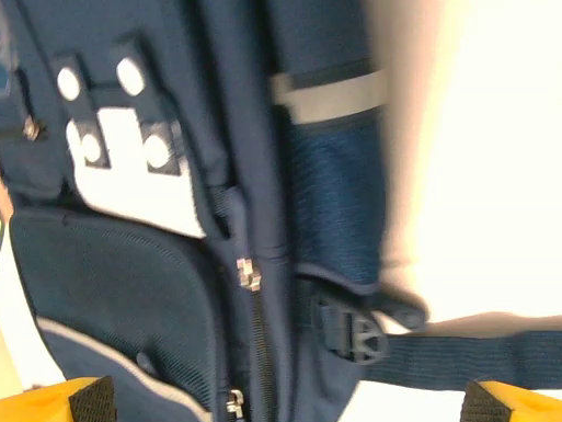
Are the gripper fingertips closer than 8.8in to the side zipper at (232, 405)? Answer yes or no. yes
hand lined up w/ the black strap at (504, 355) to within 2in? Answer yes or no. no
Along the approach axis only, how far from the fingertips to the black strap at (504, 355)? Use a full sentence. The fingertips would draw even with the black strap at (504, 355) after a forward move of 2.4in.
